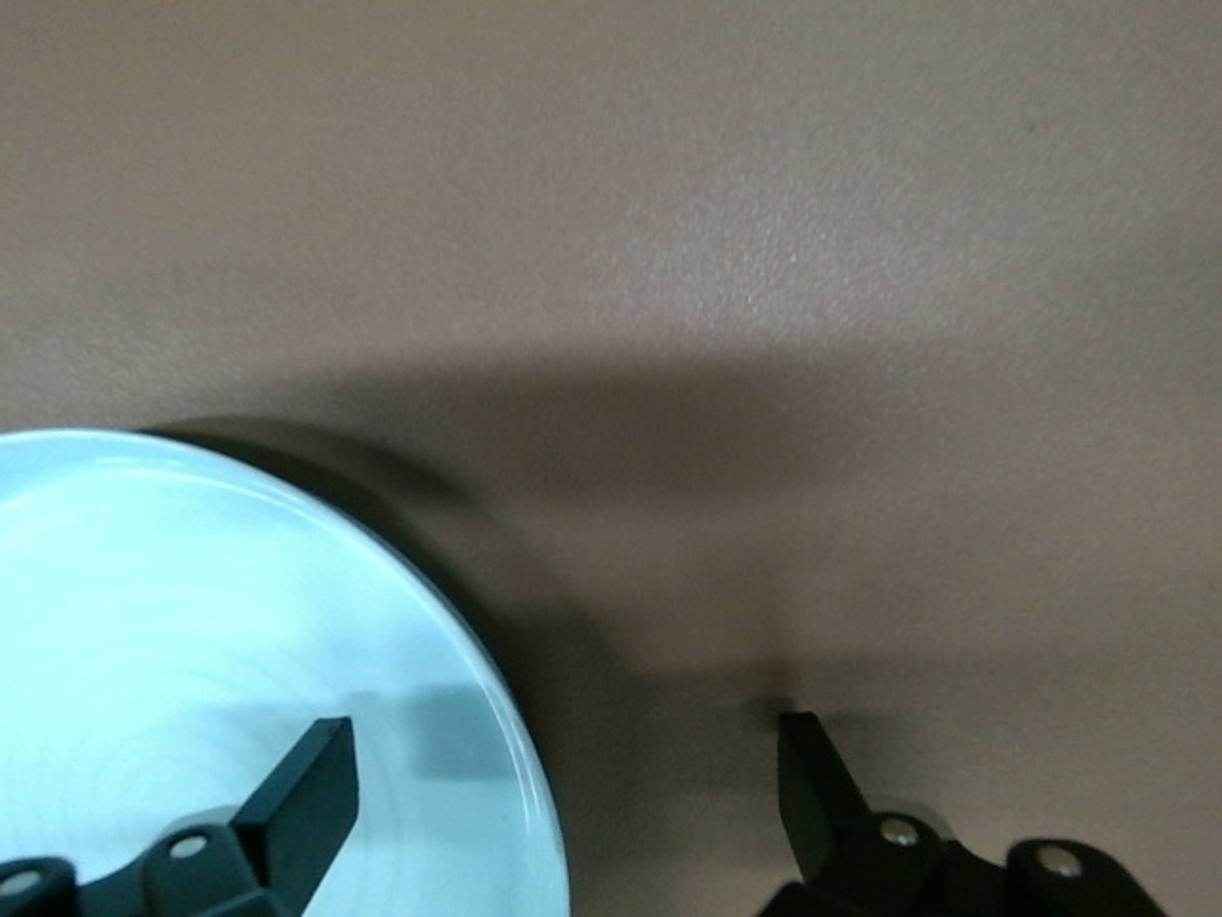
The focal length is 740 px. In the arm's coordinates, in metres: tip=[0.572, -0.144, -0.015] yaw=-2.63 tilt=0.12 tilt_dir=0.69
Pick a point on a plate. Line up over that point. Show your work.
Plate: at (193, 610)
Where the gripper would land: (567, 730)
Offset right in the image ≈ -0.079 m
Offset up in the image ≈ 0.029 m
Image right, in the arm's axes = (cos(yaw), sin(yaw)) = (cos(-2.63), sin(-2.63)) = (-0.872, -0.490)
Image up, in the arm's axes = (-sin(yaw), cos(yaw)) = (0.490, -0.872)
Move = offset right × image right + offset up × image up = -0.079 × (-0.872, -0.490) + 0.029 × (0.490, -0.872) = (0.083, 0.013) m
Goal = tip + move = (0.572, -0.144) + (0.083, 0.013) = (0.655, -0.131) m
Length of the move = √(0.083² + 0.013²) = 0.084 m
Lined up before the move (within 0.02 m)? 0.084 ≥ 0.02, so no
